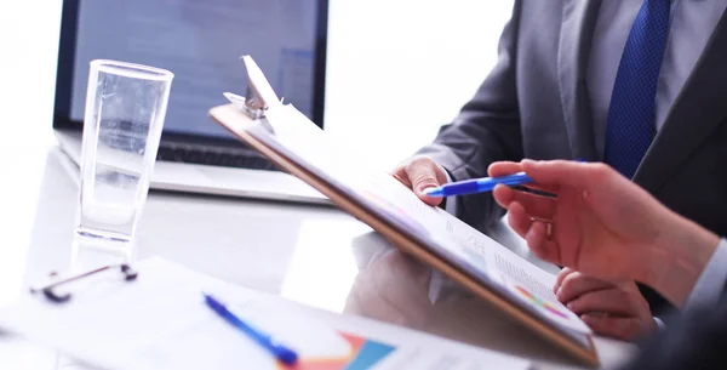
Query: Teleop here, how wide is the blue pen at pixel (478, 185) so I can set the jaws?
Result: Somewhere near 1.0 cm.
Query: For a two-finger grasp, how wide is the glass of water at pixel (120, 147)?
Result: Maybe 5.6 cm.
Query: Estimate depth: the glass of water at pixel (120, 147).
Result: Roughly 90.9 cm.
